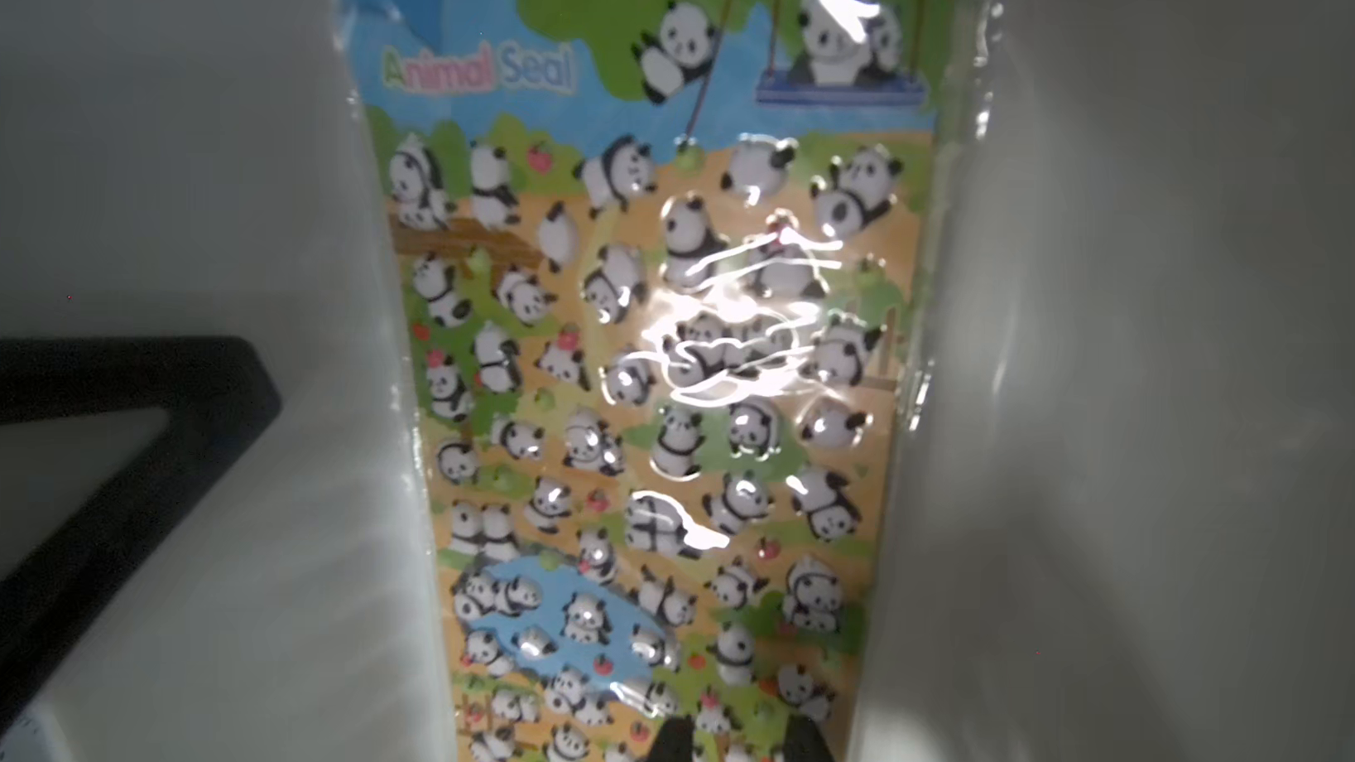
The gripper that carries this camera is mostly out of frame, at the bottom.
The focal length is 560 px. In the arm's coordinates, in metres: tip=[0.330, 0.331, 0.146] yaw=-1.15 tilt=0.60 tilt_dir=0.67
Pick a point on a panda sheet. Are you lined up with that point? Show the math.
Panda sheet: pixel (655, 233)
Going straight down, the gripper lands at: (756, 729)
Offset right in the image ≈ -0.010 m
Offset up in the image ≈ 0.076 m
Image right, in the arm's axes = (cos(yaw), sin(yaw)) = (cos(-1.15), sin(-1.15)) = (0.408, -0.913)
Image up, in the arm's axes = (-sin(yaw), cos(yaw)) = (0.913, 0.408)
Move = offset right × image right + offset up × image up = -0.010 × (0.408, -0.913) + 0.076 × (0.913, 0.408) = (0.065, 0.040) m
Goal = tip + move = (0.330, 0.331) + (0.065, 0.040) = (0.395, 0.371) m
Length of the move = √(0.065² + 0.040²) = 0.076 m
Lined up (within 0.02 m)? 0.076 ≥ 0.02, so no
